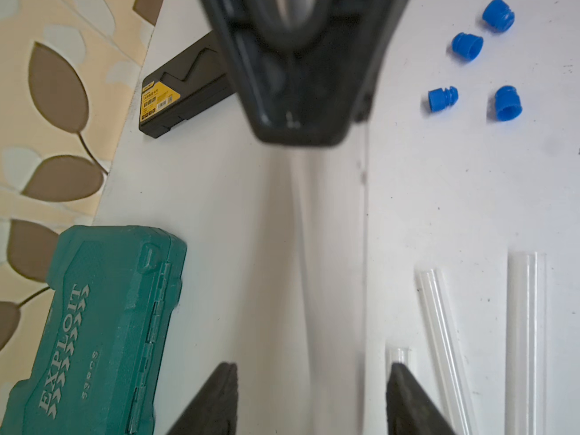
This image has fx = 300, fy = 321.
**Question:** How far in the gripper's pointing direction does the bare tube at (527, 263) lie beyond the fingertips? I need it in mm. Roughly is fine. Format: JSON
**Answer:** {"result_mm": 93}

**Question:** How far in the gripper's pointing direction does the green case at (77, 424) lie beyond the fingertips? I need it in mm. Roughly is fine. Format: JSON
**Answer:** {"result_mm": 93}

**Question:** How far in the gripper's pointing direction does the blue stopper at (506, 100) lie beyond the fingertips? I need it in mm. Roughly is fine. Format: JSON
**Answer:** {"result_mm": 157}

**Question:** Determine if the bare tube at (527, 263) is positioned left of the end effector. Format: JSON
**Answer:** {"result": false}

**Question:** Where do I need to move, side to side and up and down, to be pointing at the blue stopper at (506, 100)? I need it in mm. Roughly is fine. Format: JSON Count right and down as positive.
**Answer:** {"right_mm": 137, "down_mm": -58}

